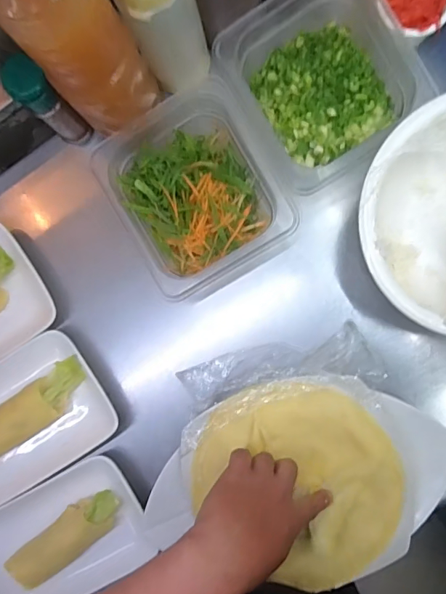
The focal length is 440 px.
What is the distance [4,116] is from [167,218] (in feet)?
0.631

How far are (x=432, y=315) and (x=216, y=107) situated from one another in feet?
0.958

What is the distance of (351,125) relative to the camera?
18.49 inches

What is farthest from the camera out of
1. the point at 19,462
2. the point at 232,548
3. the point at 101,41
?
the point at 19,462

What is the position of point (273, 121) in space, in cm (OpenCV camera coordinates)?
(5.4, -17.8, 49.0)

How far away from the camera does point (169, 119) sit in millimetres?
480

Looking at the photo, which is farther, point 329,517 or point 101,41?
point 329,517

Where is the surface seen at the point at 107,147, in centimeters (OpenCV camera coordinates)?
(-11.2, -14.3, 47.0)

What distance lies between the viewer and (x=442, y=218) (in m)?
0.460

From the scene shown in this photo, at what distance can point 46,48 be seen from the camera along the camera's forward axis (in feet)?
1.198

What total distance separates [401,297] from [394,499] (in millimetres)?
207

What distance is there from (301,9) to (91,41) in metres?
0.222

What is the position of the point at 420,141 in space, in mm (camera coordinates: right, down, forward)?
(184, -140, 426)

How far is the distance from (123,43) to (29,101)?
103 mm

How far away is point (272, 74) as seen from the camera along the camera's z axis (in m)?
0.493

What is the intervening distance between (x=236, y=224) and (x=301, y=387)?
0.181m

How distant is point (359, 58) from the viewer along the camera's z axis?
47.8 centimetres

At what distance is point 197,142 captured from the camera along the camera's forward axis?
0.504m

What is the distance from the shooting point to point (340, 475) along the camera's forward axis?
1.408 ft

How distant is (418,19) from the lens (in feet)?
1.519

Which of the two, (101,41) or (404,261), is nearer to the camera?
(101,41)

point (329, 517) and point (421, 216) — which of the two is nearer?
point (329, 517)

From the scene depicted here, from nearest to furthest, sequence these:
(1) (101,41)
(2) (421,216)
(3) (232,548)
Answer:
1. (3) (232,548)
2. (1) (101,41)
3. (2) (421,216)
